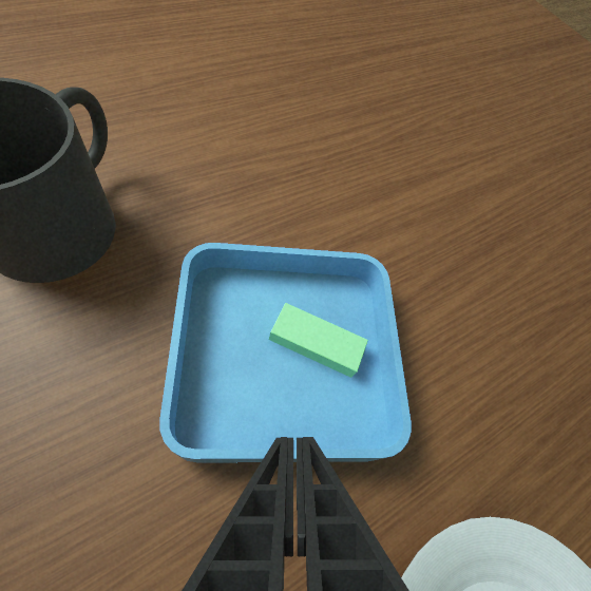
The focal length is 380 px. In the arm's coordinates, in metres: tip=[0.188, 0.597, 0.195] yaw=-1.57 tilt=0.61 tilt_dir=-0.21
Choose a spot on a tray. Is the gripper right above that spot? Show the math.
Tray: pixel (269, 378)
Going straight down, the gripper lands at: (263, 468)
Error right in the picture ≈ 0.002 m
Error up in the picture ≈ 0.054 m
Picture right, in the arm's axes = (cos(yaw), sin(yaw)) = (cos(-1.57), sin(-1.57)) = (0.001, -1.000)
Picture up, in the arm's axes = (-sin(yaw), cos(yaw)) = (1.000, 0.001)
Move = error right × picture right + error up × picture up = 0.002 × (0.001, -1.000) + 0.054 × (1.000, 0.001) = (0.054, -0.002) m
Goal = tip + move = (0.188, 0.597) + (0.054, -0.002) = (0.242, 0.595) m
Distance to move = √(0.054² + (-0.002)²) = 0.054 m
Lined up (within 0.02 m)? 0.054 ≥ 0.02, so no
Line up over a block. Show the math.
Block: pixel (319, 340)
Going straight down, the gripper lands at: (263, 468)
Error right in the picture ≈ 0.033 m
Error up in the picture ≈ 0.077 m
Picture right, in the arm's axes = (cos(yaw), sin(yaw)) = (cos(-1.57), sin(-1.57)) = (0.001, -1.000)
Picture up, in the arm's axes = (-sin(yaw), cos(yaw)) = (1.000, 0.001)
Move = error right × picture right + error up × picture up = 0.033 × (0.001, -1.000) + 0.077 × (1.000, 0.001) = (0.077, -0.033) m
Goal = tip + move = (0.188, 0.597) + (0.077, -0.033) = (0.265, 0.564) m
Distance to move = √(0.077² + (-0.033)²) = 0.084 m
Lined up already (within 0.02 m)? 0.084 ≥ 0.02, so no
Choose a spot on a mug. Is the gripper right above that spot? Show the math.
Mug: pixel (58, 196)
Going straight down, the gripper lands at: (263, 468)
Error right in the picture ≈ -0.125 m
Error up in the picture ≈ 0.133 m
Picture right, in the arm's axes = (cos(yaw), sin(yaw)) = (cos(-1.57), sin(-1.57)) = (0.001, -1.000)
Picture up, in the arm's axes = (-sin(yaw), cos(yaw)) = (1.000, 0.001)
Move = error right × picture right + error up × picture up = -0.125 × (0.001, -1.000) + 0.133 × (1.000, 0.001) = (0.133, 0.125) m
Goal = tip + move = (0.188, 0.597) + (0.133, 0.125) = (0.321, 0.722) m
Distance to move = √(0.133² + 0.125²) = 0.183 m
Lined up (within 0.02 m)? 0.183 ≥ 0.02, so no
